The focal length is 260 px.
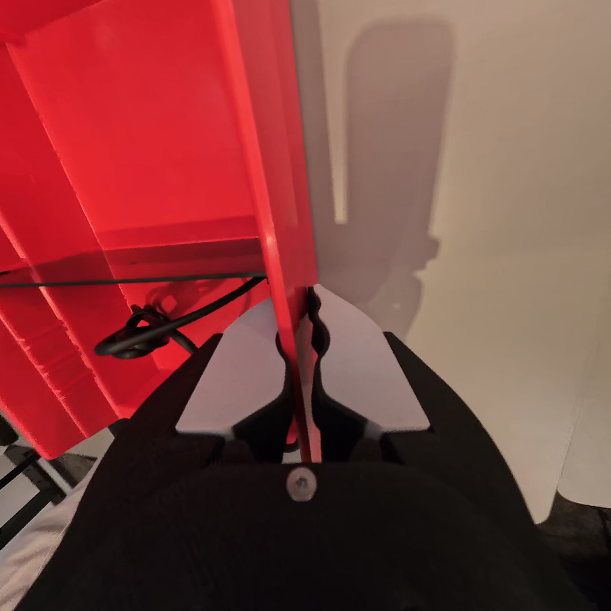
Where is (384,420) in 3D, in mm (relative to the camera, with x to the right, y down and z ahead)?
(20, 30, 66)

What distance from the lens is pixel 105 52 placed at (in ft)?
0.480

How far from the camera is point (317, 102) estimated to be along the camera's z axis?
5.44 inches

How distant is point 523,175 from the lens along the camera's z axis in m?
0.130

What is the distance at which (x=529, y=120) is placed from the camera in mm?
121

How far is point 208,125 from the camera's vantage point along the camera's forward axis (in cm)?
15.0

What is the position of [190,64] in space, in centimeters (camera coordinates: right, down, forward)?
(-6.3, -13.2, 14.0)

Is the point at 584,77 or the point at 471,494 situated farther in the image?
the point at 584,77

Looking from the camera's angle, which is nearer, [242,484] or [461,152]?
[242,484]

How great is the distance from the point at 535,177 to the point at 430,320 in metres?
0.094

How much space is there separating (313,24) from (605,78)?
0.430 ft

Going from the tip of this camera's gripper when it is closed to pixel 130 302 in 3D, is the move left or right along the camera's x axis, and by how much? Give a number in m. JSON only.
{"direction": "left", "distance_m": 0.154}

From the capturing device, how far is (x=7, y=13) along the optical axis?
13.5 cm

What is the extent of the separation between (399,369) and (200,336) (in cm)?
18.9

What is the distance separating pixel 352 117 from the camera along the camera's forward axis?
0.451 ft

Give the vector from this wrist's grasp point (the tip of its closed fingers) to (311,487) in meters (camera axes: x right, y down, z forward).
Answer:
(0.002, 0.043, -0.094)

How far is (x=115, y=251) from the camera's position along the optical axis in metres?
0.197

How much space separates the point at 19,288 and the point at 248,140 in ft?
0.680

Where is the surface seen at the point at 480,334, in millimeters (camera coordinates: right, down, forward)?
(118, 20, 173)

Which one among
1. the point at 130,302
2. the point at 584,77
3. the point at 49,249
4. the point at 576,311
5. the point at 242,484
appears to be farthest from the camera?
the point at 130,302

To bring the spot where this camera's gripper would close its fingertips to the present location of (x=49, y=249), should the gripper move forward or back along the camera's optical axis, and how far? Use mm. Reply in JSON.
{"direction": "forward", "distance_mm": 35}

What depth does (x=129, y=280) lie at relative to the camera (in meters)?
0.123

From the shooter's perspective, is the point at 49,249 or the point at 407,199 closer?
the point at 407,199

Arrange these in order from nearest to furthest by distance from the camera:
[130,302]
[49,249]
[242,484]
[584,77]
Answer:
[242,484] < [584,77] < [49,249] < [130,302]

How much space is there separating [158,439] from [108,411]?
0.223 m

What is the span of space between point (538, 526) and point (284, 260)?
1.854 meters

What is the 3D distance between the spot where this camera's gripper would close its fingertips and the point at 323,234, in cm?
4.8
